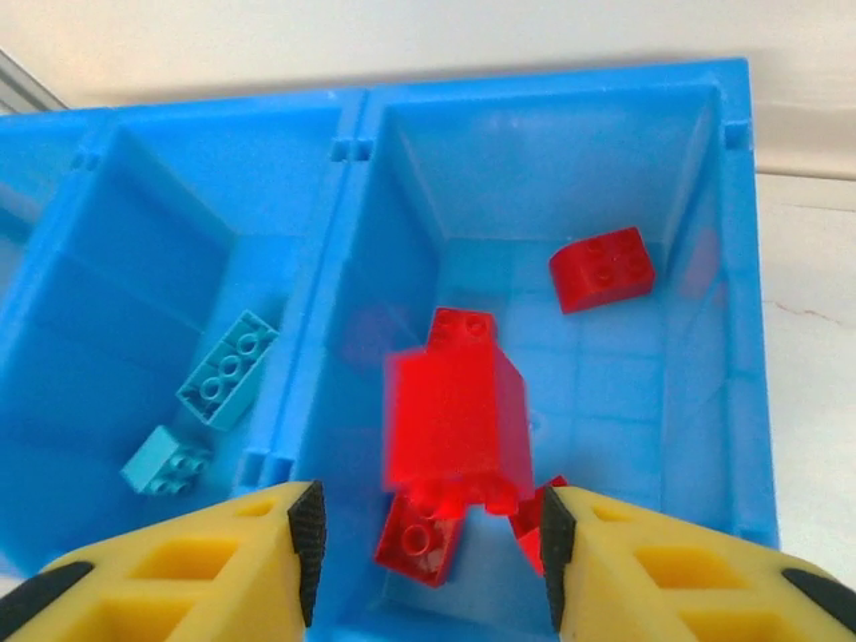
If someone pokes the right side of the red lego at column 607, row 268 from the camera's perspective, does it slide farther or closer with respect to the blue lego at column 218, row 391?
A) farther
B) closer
B
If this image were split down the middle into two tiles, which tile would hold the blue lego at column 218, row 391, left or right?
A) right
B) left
B
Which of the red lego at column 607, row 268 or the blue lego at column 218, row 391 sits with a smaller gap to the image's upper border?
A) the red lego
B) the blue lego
A
